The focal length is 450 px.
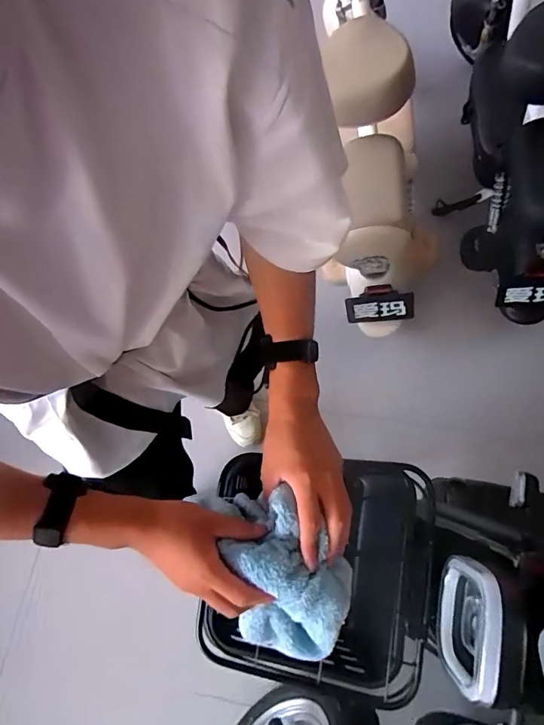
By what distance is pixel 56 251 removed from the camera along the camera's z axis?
0.262 meters

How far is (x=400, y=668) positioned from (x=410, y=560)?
0.455 feet

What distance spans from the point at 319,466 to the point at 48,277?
28.0 centimetres

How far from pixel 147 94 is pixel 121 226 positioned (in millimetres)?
76

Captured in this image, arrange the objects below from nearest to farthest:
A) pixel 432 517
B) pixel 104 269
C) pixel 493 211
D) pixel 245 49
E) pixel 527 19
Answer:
pixel 245 49 < pixel 104 269 < pixel 432 517 < pixel 527 19 < pixel 493 211

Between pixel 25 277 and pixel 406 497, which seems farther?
pixel 406 497

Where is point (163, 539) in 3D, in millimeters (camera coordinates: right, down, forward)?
(-98, 159, 404)

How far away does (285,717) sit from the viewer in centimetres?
104.2

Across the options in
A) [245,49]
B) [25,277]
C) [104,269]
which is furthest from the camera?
[104,269]

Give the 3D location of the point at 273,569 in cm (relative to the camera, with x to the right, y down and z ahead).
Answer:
(0.2, 18.3, 39.9)

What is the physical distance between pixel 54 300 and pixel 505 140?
1369 mm

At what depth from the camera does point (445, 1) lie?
217.9 cm

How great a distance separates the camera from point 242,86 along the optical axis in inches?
9.52

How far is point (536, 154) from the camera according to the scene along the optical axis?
1.139 metres

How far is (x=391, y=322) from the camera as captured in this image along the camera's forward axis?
125.5 centimetres

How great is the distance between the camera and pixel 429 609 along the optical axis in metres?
0.591

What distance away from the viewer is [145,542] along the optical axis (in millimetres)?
404

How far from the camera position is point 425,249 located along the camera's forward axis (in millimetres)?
1339

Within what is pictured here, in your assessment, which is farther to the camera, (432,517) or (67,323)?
(432,517)

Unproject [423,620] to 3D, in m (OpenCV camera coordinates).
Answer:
(0.200, 0.342, 0.596)

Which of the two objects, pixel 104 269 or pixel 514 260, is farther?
pixel 514 260

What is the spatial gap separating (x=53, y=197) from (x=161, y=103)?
0.249 ft
